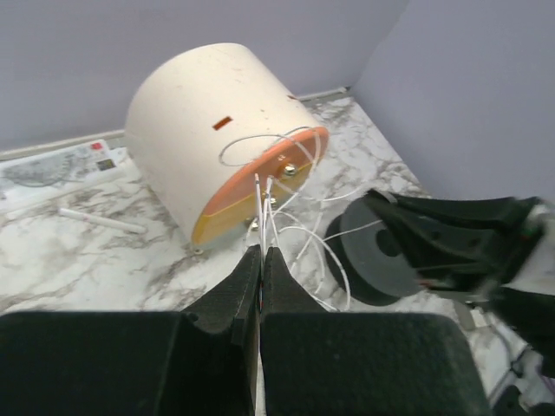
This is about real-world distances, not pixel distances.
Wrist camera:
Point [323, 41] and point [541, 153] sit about 489 mm from each other.
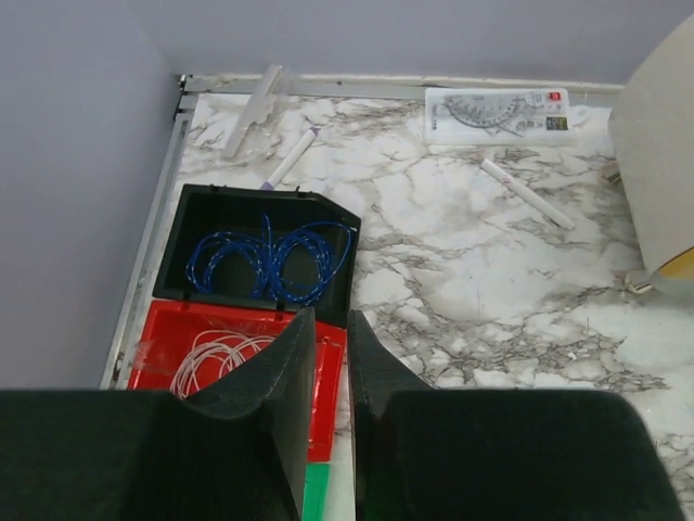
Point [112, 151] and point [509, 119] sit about 472 mm from each other.
